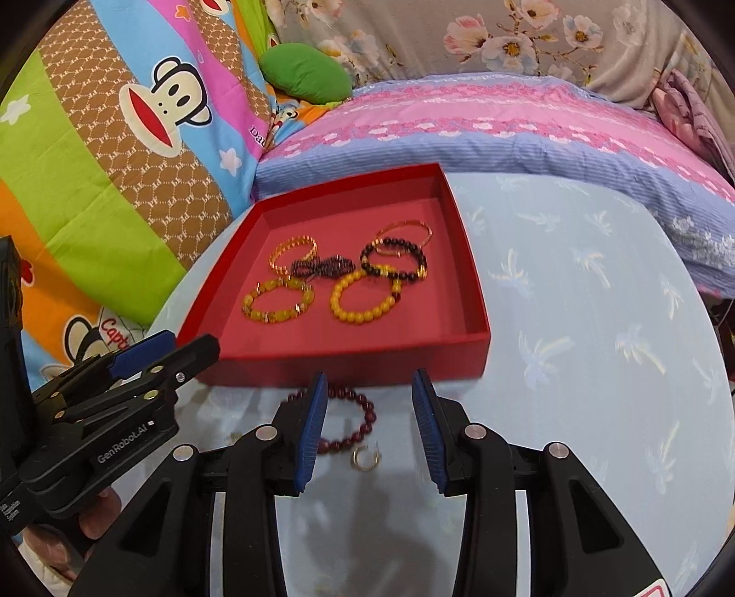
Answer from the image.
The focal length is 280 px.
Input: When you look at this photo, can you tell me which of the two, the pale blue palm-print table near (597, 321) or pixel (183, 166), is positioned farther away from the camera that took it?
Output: pixel (183, 166)
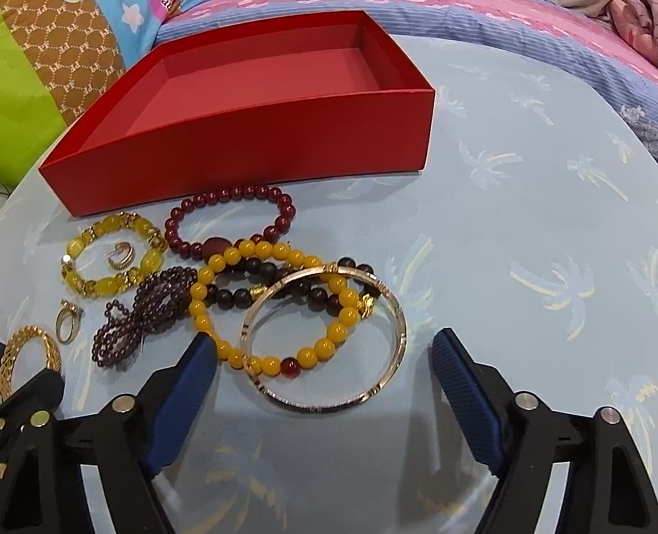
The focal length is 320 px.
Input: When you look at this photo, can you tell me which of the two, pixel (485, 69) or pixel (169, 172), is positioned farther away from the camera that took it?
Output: pixel (485, 69)
